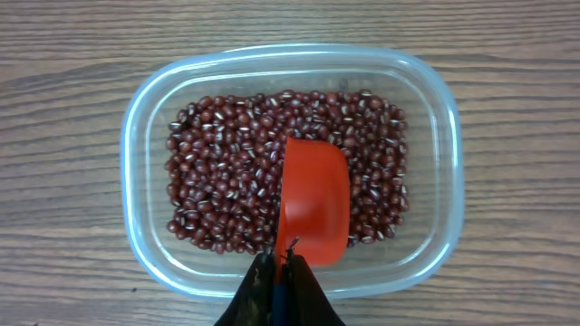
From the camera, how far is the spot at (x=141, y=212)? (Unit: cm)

13.9cm or so.

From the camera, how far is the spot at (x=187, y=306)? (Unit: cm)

21.0cm or so.

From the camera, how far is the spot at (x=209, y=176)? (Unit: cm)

16.8cm or so.

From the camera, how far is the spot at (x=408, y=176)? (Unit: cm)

20.8cm or so.

